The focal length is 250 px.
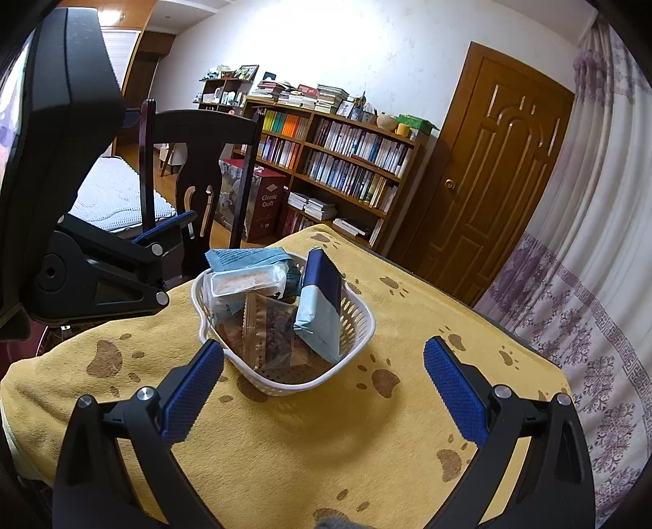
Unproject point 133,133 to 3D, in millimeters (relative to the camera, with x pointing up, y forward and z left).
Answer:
(2455, 3057, 3460)

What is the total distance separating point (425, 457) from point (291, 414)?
15.8cm

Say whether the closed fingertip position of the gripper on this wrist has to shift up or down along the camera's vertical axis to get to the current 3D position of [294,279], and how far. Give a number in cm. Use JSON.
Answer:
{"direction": "up", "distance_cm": 2.4}

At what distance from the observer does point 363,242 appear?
1699mm

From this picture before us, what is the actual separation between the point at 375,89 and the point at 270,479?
2.052 metres

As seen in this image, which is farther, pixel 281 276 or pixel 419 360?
pixel 419 360

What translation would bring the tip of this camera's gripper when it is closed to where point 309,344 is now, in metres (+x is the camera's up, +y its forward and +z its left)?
(-0.028, 0.076, 0.013)

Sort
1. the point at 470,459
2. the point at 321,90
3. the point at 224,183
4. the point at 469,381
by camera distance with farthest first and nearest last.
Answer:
the point at 224,183 → the point at 321,90 → the point at 470,459 → the point at 469,381

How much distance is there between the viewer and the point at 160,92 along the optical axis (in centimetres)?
299.5

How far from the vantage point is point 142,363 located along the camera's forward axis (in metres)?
0.185

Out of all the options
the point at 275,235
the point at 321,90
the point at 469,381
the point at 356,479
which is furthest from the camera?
the point at 275,235

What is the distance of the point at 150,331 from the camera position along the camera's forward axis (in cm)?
21.4

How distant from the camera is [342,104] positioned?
148.3 cm

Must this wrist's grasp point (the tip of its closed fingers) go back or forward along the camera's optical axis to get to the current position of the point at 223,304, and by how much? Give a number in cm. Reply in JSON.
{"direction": "forward", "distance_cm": 7.5}

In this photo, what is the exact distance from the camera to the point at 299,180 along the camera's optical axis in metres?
1.858

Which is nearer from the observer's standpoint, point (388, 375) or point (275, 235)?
point (388, 375)

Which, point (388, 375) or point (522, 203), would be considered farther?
point (522, 203)

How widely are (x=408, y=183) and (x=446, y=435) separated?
1.555 metres

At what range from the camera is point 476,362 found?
14.03 inches

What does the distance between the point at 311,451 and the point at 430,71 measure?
2.023 m

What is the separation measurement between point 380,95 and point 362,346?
1876 millimetres

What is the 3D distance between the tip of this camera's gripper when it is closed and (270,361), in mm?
85

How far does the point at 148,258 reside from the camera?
0.352ft

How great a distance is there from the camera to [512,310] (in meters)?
1.078

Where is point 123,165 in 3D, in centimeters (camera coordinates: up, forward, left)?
(88.1, 148.6, 171.1)

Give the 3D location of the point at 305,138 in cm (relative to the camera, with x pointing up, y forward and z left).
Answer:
(94.5, 165.9, 13.8)

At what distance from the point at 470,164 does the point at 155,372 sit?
178.0 cm
